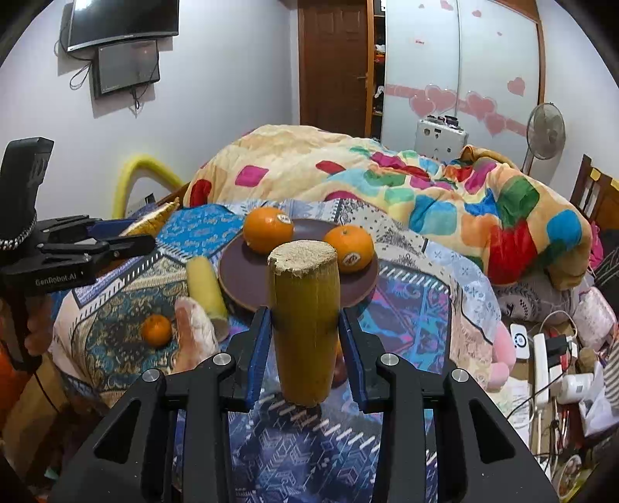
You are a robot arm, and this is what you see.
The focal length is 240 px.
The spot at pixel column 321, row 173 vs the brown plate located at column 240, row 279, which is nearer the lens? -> the brown plate located at column 240, row 279
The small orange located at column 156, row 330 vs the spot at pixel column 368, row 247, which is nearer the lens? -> the small orange located at column 156, row 330
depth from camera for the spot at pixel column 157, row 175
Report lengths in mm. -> 1215 mm
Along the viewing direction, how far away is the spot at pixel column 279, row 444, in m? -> 0.141 m
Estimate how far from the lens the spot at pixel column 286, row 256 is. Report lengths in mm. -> 111 mm
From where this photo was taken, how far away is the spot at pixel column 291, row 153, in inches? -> 29.9 in
